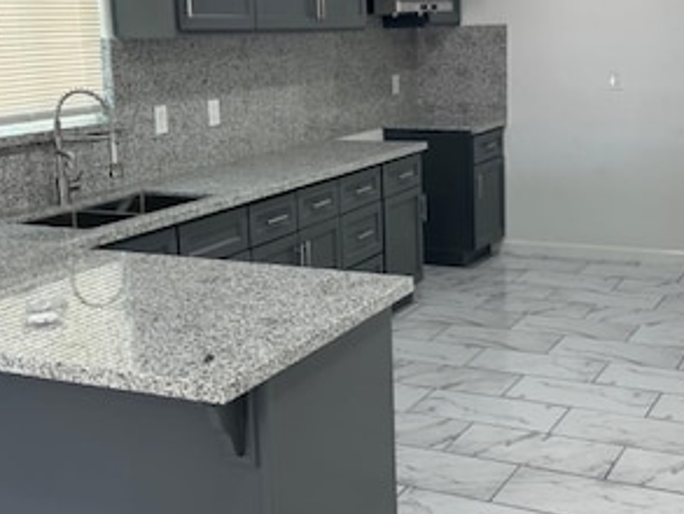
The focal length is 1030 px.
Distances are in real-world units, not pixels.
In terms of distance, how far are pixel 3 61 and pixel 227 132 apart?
1.34 m

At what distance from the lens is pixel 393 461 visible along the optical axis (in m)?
2.70

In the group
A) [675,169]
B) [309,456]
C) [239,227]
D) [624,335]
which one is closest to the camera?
[309,456]

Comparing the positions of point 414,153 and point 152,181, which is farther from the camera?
point 414,153

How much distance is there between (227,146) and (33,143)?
1270mm

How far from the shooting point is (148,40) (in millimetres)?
4376

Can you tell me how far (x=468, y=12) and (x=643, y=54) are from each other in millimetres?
1162

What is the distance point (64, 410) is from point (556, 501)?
5.42 feet

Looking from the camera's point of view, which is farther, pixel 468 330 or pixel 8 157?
pixel 468 330

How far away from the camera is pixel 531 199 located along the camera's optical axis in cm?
664

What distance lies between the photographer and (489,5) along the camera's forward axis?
255 inches

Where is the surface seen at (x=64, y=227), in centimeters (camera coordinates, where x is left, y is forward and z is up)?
(97, 367, 11)

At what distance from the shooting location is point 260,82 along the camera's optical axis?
5138 mm

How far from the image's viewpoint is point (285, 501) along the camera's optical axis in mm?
2233

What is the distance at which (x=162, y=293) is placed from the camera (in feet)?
8.24

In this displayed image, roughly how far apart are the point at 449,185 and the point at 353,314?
3971mm

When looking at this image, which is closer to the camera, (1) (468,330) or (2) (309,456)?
(2) (309,456)

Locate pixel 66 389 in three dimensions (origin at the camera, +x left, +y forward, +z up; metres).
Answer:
(0.61, 2.34, -0.29)

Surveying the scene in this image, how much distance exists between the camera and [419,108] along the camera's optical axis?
681 centimetres

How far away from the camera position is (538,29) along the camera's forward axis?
635 centimetres

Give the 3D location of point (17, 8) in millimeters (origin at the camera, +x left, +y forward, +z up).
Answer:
(1188, 3812, 916)

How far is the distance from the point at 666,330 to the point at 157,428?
3352 millimetres

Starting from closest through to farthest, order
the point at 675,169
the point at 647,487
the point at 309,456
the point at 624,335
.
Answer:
1. the point at 309,456
2. the point at 647,487
3. the point at 624,335
4. the point at 675,169
